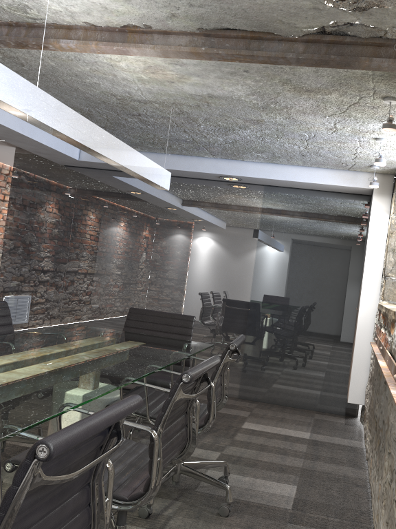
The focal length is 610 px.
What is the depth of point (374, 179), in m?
4.877
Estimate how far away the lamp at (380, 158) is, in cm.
400.9
